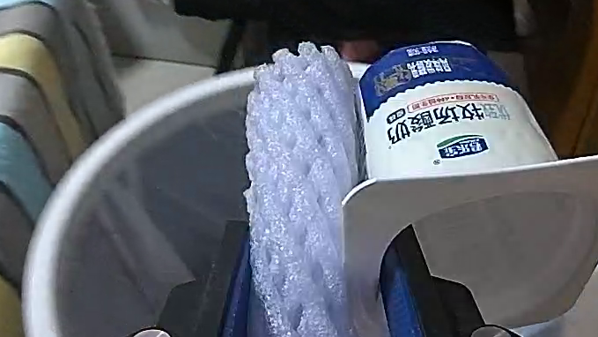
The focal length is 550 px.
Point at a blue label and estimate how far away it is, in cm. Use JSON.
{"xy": [409, 67], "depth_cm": 12.9}
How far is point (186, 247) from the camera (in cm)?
30.7
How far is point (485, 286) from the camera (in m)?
0.110
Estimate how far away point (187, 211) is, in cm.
30.1
